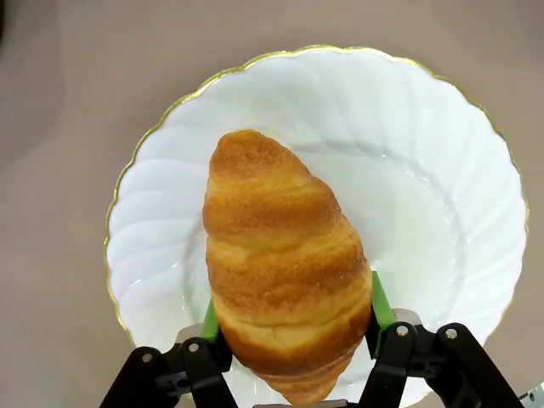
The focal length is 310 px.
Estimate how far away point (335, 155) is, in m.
0.120
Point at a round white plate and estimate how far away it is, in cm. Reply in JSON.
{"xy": [414, 161], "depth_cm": 11.9}
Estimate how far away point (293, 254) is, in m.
0.102
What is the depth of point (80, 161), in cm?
13.2
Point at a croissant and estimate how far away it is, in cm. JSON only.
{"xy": [290, 275], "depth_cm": 10.1}
